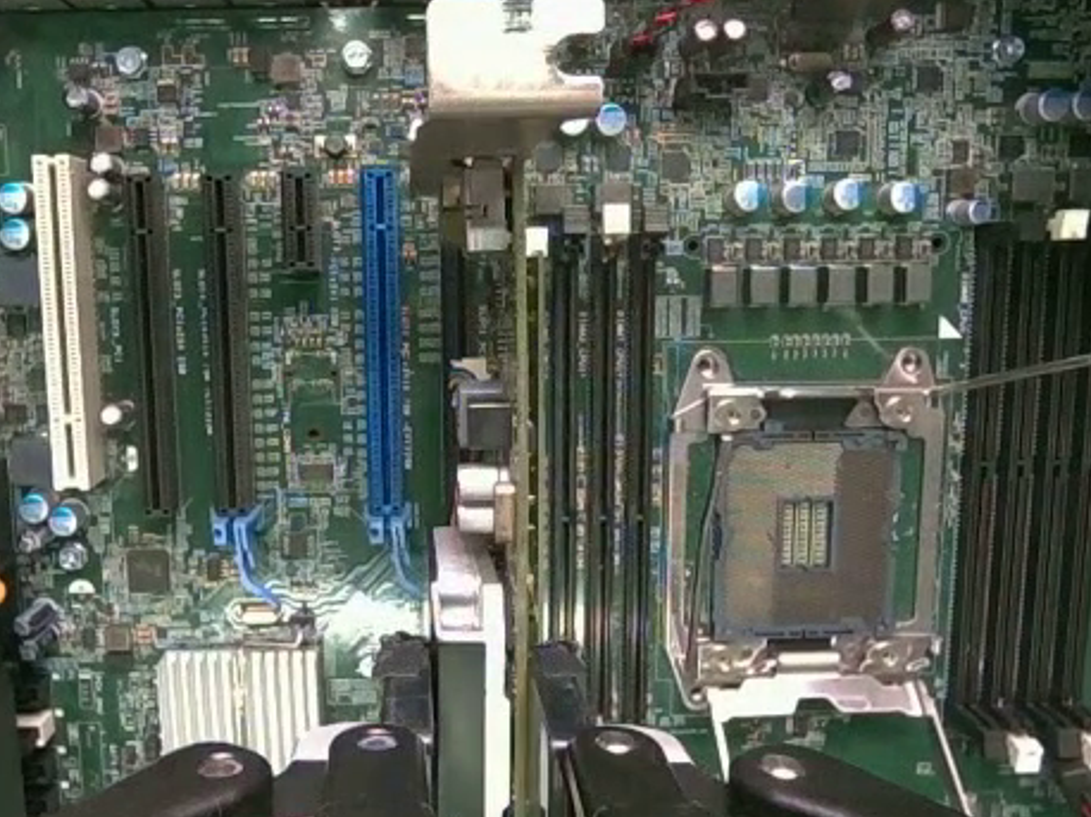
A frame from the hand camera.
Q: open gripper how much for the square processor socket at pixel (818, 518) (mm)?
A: 78 mm.
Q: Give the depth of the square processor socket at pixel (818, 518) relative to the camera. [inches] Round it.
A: 10 in.
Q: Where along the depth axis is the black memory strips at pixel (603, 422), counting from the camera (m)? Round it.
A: 0.26 m.
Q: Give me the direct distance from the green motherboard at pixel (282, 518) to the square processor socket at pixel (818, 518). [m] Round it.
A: 0.15 m.
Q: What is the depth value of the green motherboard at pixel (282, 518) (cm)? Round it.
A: 26 cm.
